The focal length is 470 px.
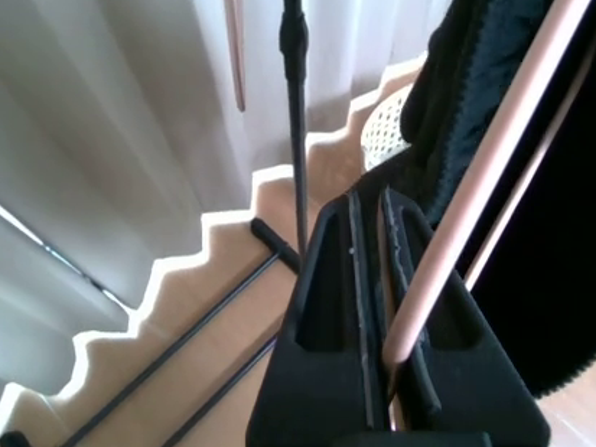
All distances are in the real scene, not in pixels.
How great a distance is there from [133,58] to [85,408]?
85.6cm

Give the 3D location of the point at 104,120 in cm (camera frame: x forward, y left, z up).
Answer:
(85.1, 33.4, 17.9)

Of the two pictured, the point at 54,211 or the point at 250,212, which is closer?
the point at 54,211

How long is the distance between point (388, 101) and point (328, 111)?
192 millimetres

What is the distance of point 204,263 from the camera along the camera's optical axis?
1.352m

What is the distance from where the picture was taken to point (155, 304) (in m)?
1.304

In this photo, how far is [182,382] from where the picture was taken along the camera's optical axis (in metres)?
1.201

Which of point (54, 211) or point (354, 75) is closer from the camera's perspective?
point (54, 211)

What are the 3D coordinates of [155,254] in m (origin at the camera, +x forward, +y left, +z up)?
(1.262, 0.369, -0.081)

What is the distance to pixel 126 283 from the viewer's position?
1239mm

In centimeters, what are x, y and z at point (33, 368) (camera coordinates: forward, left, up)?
(113.2, 60.8, -33.6)

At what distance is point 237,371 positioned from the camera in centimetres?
120.0

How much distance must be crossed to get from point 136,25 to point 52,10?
12.7 centimetres

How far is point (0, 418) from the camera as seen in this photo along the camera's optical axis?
117.2cm

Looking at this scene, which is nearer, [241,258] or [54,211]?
[54,211]

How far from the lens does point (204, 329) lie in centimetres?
126.2

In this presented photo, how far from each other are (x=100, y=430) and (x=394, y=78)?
129.1 cm

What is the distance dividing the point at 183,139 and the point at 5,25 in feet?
1.390

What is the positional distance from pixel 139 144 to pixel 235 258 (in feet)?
1.640

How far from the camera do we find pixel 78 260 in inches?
41.25

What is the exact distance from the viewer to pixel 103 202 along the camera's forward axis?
100.1 cm
